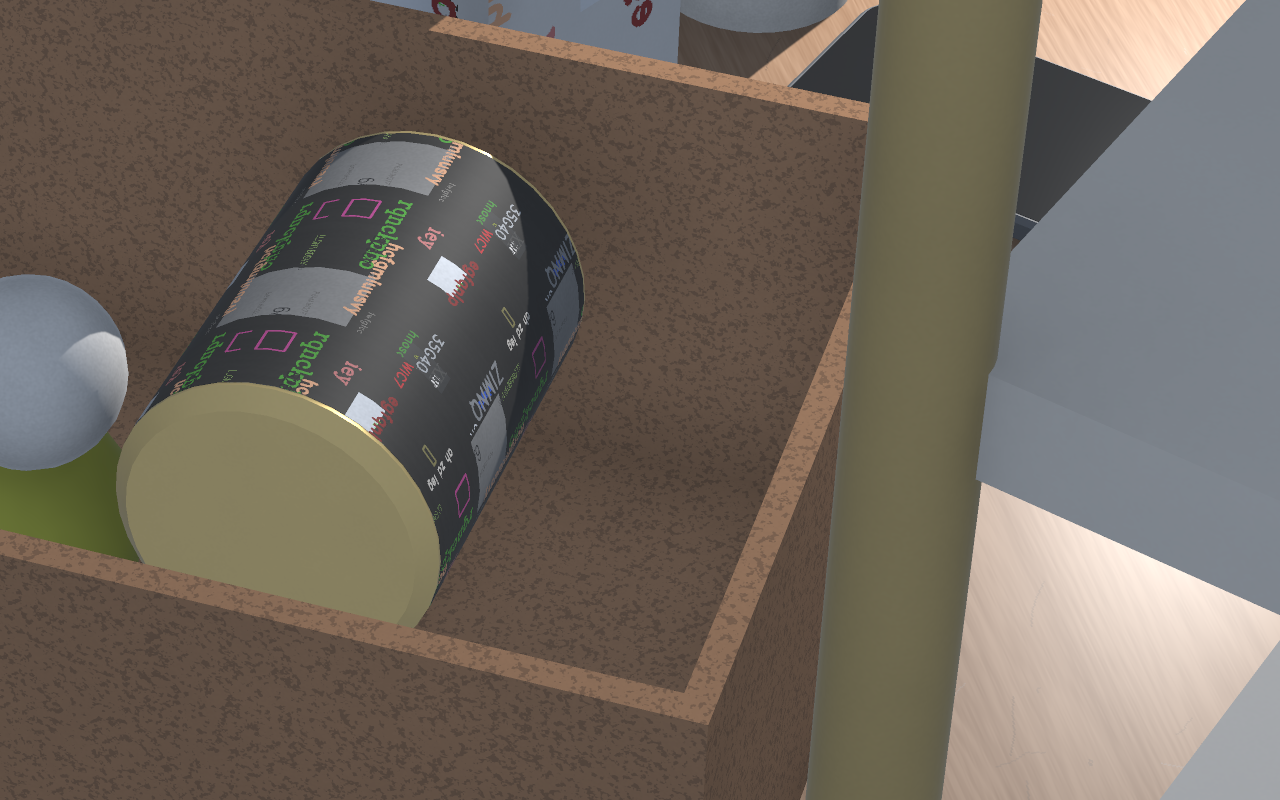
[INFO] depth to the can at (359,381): 81.3 centimeters.
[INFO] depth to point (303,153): 93.2 centimeters.
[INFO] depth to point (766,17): 110.1 centimeters.
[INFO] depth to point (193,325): 98.0 centimeters.
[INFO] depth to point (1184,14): 111.8 centimeters.
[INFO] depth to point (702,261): 91.7 centimeters.
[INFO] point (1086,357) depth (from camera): 44.7 centimeters.
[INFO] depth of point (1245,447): 43.6 centimeters.
